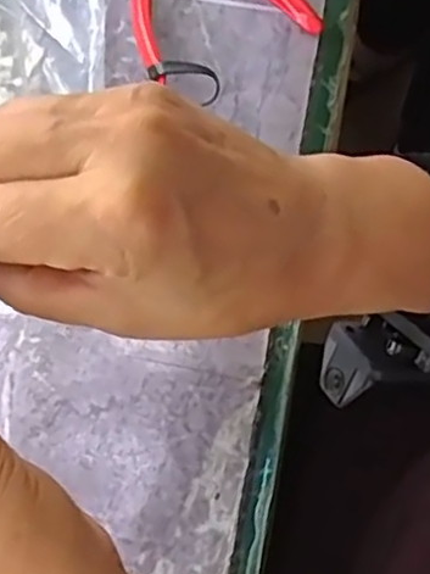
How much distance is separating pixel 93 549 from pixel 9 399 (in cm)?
13.3

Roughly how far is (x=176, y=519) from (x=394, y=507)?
4.33 inches

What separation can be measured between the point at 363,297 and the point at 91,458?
0.158 m

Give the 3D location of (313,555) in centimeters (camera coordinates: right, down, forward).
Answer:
(4.7, 12.7, 36.9)

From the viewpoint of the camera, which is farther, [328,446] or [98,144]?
[328,446]

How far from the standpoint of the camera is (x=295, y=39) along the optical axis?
427 mm

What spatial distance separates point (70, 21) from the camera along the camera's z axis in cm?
42.2

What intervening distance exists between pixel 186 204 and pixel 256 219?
1.02 inches

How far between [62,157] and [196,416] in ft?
0.600

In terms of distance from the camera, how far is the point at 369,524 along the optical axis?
0.376m

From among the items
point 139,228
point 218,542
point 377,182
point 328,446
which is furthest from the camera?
point 328,446

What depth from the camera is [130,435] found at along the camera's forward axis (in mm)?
356

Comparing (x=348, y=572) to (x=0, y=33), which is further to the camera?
(x=0, y=33)

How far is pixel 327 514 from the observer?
379mm

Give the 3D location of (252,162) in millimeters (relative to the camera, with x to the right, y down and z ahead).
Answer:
(11, -38, 234)

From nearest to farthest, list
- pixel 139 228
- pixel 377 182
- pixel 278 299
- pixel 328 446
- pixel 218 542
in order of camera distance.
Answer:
pixel 139 228 < pixel 278 299 < pixel 377 182 < pixel 218 542 < pixel 328 446

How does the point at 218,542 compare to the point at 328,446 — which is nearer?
the point at 218,542

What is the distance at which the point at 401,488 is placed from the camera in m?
0.383

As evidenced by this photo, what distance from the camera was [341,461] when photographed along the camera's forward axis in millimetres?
389

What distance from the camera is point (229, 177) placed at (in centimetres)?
22.1

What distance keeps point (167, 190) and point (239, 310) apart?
0.048 metres

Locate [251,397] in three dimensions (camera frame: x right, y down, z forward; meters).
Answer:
(0.017, 0.052, 0.365)

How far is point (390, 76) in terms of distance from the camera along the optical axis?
48.38 inches
